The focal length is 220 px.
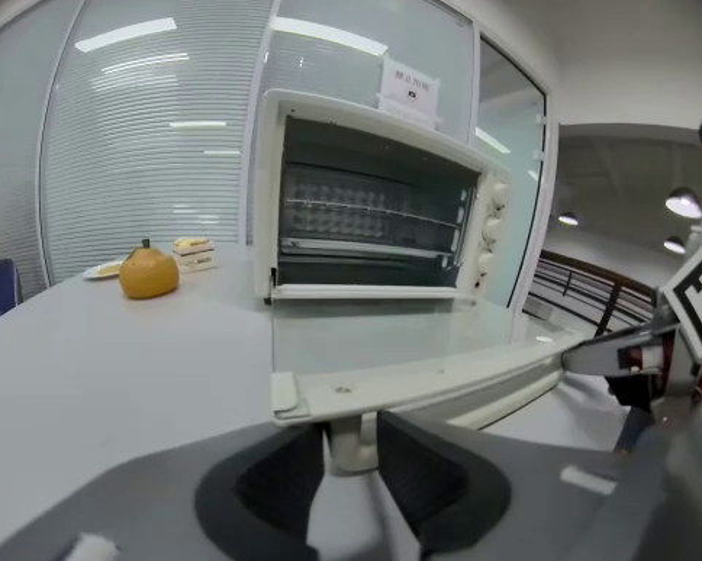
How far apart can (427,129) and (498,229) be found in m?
0.207

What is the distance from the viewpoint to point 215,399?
0.124 m

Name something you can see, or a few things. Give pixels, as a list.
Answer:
- handle [347, 442]

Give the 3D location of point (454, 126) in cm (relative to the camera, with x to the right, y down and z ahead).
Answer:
(55.2, -83.4, 100.6)

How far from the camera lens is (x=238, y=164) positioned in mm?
758

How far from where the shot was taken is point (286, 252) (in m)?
0.307

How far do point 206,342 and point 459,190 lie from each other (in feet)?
1.484

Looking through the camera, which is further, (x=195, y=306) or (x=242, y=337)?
(x=195, y=306)

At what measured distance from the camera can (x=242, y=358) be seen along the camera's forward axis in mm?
173

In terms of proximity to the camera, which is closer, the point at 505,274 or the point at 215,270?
the point at 215,270

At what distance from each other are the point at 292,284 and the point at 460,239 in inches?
11.94

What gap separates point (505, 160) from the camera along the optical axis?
139.2 centimetres

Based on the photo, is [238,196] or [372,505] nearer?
[372,505]

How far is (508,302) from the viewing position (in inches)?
64.88

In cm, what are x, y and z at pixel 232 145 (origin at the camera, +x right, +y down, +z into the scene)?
(-44.9, -53.9, 72.8)

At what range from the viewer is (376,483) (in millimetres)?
86

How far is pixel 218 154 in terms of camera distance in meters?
0.718

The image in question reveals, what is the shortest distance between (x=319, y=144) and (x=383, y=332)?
26.8 centimetres
